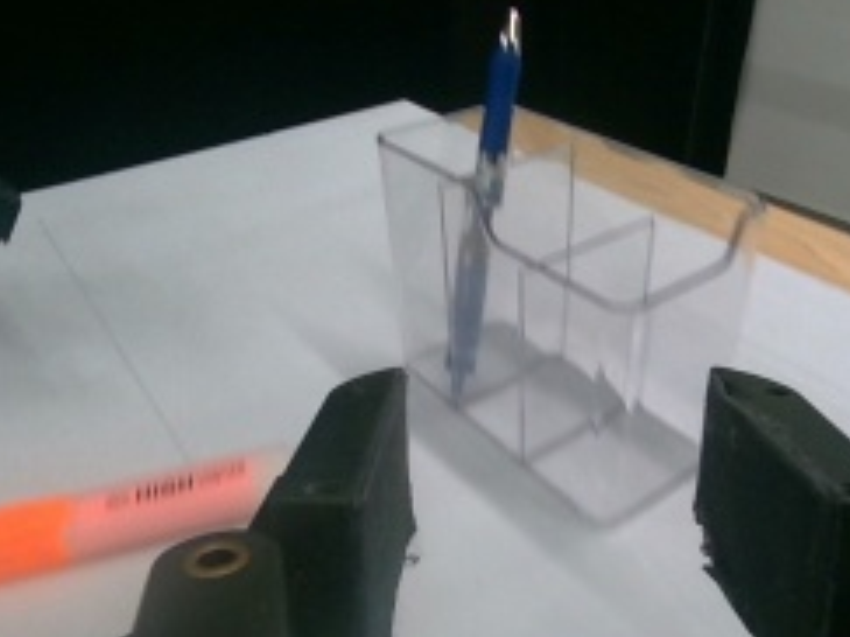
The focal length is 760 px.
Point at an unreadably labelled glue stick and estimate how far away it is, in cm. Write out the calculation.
Position in the image: (22, 537)
Endpoints: (102, 493), (115, 551)
Apparent size = √((115 − 102)² + (551 − 493)²) = 59 px
Actual size ≈ 2.0 cm
Distance = focal length × actual size ÷ apparent size = 760 × 2.0 ÷ 59 = 25.8 cm
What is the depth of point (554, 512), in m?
0.261
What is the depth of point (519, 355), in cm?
25.1
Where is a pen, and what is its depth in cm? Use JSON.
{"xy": [470, 267], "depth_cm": 25.3}
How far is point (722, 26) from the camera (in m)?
1.676
